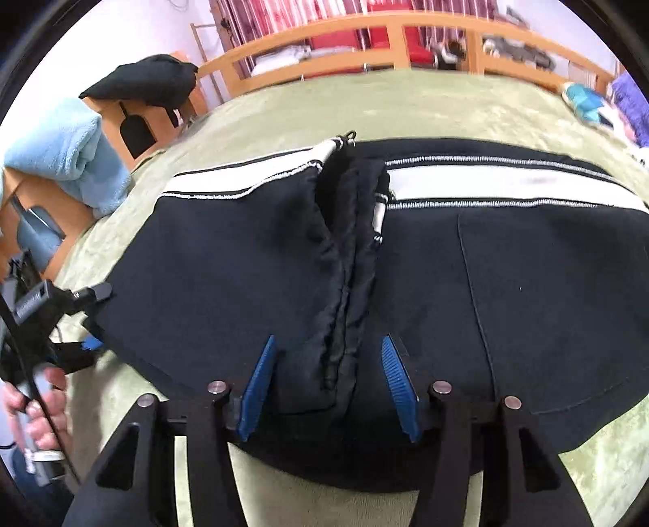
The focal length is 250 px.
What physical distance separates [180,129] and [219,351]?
1.084 m

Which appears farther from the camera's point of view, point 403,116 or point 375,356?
point 403,116

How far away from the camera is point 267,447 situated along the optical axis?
0.108 meters

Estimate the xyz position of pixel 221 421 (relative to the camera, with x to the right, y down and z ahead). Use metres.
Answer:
(-0.033, 0.045, 0.062)

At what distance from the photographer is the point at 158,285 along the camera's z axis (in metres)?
0.189

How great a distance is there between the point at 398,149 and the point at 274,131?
1.164ft

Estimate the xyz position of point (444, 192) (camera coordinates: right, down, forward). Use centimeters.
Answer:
(9.3, -6.7, 17.9)

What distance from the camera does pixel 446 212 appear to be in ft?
0.564

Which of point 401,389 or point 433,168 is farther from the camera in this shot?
point 433,168

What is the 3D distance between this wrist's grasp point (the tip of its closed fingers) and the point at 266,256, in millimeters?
76

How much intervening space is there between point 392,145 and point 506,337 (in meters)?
0.176

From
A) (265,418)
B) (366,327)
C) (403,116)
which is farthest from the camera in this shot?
(403,116)

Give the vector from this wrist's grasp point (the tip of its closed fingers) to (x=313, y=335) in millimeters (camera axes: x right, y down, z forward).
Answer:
(-10, -5, 0)

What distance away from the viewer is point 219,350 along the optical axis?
14.3cm

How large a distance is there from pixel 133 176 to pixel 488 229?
93.0cm

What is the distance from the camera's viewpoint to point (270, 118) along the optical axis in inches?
20.41

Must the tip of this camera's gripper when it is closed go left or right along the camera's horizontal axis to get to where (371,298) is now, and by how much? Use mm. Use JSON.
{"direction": "right", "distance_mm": 23}

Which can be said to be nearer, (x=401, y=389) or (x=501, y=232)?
(x=401, y=389)

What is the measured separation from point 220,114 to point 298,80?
32.2cm

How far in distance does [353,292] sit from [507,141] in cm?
35.6

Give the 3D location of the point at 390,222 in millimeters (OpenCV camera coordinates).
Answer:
(44, -39, 178)

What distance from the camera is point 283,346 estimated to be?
0.132m

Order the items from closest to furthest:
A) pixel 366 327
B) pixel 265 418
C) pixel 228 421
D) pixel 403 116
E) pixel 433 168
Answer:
pixel 228 421 → pixel 265 418 → pixel 366 327 → pixel 433 168 → pixel 403 116

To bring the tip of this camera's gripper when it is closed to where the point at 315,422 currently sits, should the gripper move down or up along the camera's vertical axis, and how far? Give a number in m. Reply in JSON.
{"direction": "down", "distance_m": 0.035}

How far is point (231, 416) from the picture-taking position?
65 millimetres

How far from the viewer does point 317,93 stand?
568 millimetres

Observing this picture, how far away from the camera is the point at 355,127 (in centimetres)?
36.1
